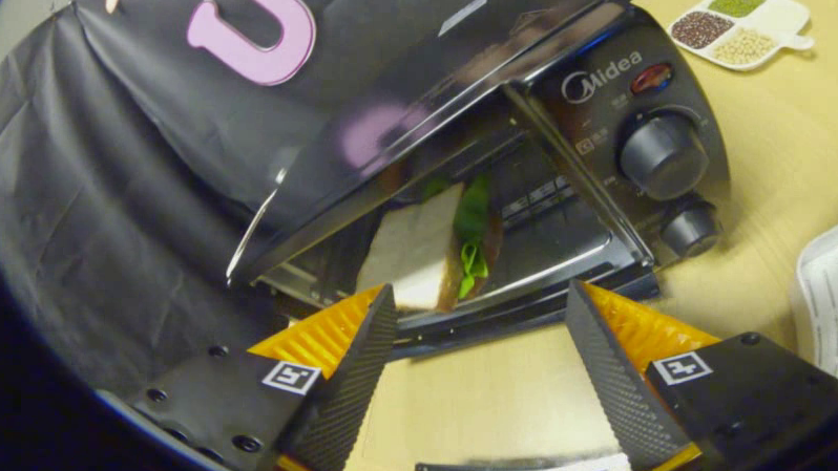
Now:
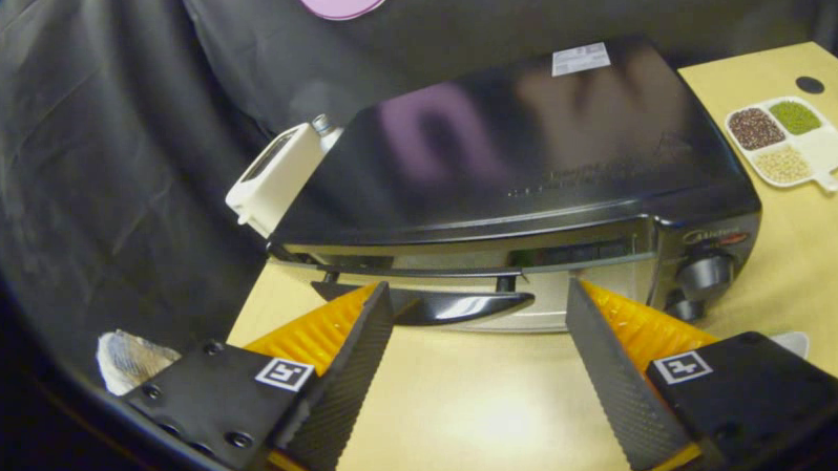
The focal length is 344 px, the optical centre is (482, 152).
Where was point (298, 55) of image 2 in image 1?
[258, 125]
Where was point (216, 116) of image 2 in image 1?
[206, 205]
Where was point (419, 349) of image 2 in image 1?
[442, 371]
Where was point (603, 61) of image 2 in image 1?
[481, 3]
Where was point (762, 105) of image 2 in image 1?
[699, 6]
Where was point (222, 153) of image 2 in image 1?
[222, 241]
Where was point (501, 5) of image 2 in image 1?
[416, 15]
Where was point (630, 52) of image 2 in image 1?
out of view
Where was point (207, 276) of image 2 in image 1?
hidden
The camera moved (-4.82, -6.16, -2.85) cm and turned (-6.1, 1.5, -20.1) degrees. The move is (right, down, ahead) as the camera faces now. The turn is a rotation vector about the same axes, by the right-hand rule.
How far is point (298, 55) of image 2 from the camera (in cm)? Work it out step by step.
Match in image 1: (258, 125)
Lens distortion: too large to triangulate
Depth by eye: about 64.7 cm
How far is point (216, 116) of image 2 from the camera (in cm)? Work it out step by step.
Match in image 1: (206, 205)
Lens distortion: too large to triangulate
Depth by eye: about 62.2 cm
